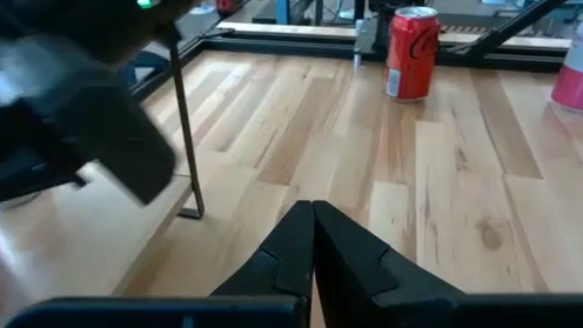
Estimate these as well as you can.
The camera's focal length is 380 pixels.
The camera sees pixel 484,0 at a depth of 380.0 centimetres.
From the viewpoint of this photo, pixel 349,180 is 42.2 centimetres away.
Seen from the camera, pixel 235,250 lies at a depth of 34.5 centimetres.
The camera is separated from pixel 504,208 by 38.2 centimetres.
